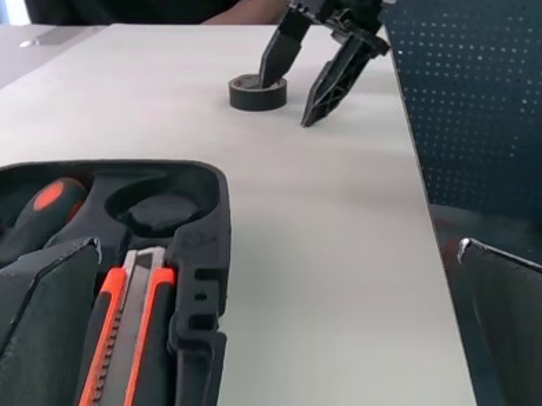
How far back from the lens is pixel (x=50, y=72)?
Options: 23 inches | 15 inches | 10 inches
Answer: 23 inches
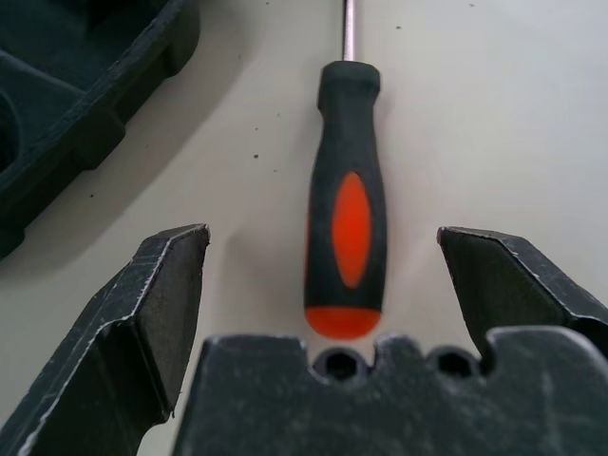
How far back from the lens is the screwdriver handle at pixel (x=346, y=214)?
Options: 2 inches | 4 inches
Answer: 4 inches
